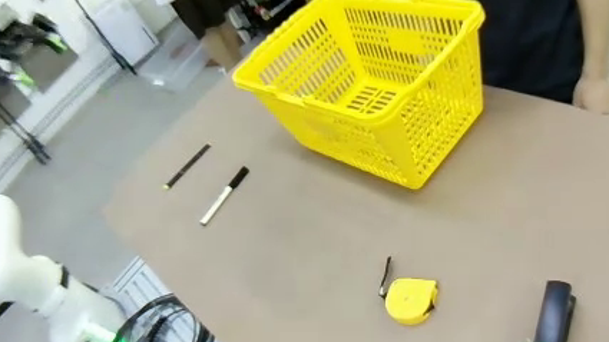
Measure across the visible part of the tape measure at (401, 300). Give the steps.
Real span ≈ 5.7 cm
Opposite edges: (393, 318), (413, 278)
Apparent span = √((413 - 393)² + (318 - 278)²) = 45 px
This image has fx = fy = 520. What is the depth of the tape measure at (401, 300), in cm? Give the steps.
Depth = focal length × real span / apparent span = 520 × 5.7 / 45 = 65.9 cm
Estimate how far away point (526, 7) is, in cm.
85.9
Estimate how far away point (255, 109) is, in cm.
109.8
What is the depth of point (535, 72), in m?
0.952
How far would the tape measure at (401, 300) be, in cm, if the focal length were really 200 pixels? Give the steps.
Depth = focal length × real span / apparent span = 200 × 5.7 / 45 = 25.3 cm
